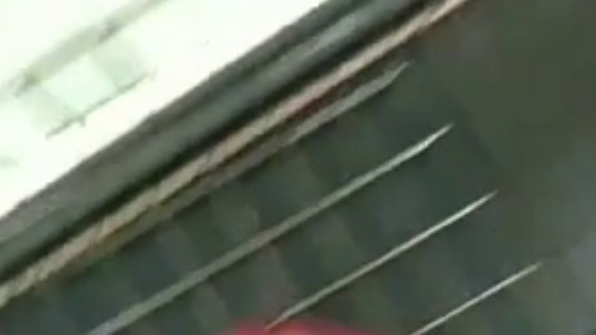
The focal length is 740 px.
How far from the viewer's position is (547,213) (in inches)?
10.06

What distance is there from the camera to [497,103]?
27.0 centimetres

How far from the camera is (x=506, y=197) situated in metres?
0.259

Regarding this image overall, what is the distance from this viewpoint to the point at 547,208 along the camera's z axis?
0.840 ft

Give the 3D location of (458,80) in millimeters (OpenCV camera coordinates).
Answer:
(58, -31, 274)

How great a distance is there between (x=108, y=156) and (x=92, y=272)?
4.5 centimetres

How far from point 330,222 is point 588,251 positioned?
0.292ft

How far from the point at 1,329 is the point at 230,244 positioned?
0.314 ft

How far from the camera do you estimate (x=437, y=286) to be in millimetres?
254

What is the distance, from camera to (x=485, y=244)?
256 millimetres

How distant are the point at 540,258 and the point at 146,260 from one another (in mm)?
142

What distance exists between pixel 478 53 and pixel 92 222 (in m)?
0.155

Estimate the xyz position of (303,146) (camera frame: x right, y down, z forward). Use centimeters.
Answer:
(0.2, -0.7, 27.6)

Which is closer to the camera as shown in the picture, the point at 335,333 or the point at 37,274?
the point at 335,333

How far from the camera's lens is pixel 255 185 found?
275 millimetres

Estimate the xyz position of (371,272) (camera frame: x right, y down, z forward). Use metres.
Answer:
(0.026, 0.037, 0.260)

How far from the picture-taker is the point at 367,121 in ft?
0.900

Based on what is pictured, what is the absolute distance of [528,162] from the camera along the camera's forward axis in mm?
262

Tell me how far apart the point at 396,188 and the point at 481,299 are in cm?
4.9
